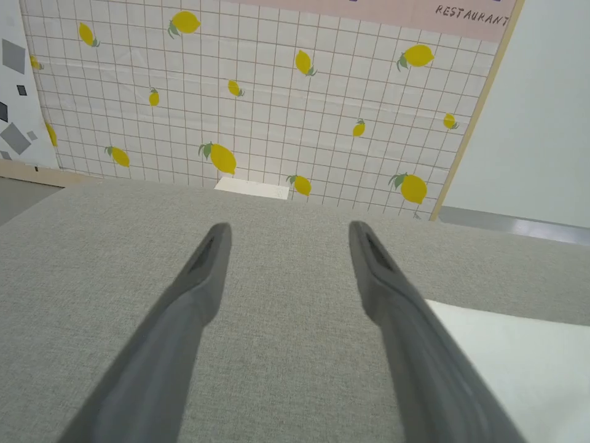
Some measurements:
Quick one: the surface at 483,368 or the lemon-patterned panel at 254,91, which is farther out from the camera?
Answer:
the lemon-patterned panel at 254,91
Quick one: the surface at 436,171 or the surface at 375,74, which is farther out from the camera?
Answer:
the surface at 436,171
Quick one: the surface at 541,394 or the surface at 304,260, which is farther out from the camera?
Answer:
the surface at 304,260
